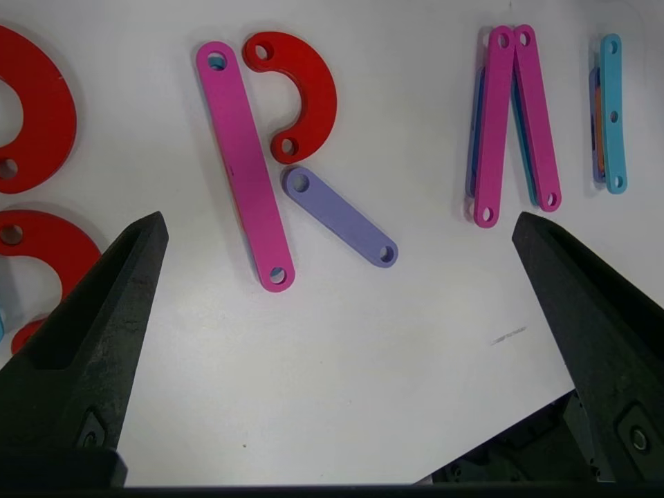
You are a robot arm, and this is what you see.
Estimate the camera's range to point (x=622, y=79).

~351 millimetres

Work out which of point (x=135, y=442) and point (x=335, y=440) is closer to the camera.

point (x=135, y=442)

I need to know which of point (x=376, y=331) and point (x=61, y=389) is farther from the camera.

point (x=376, y=331)

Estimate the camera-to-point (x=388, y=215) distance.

~282 millimetres

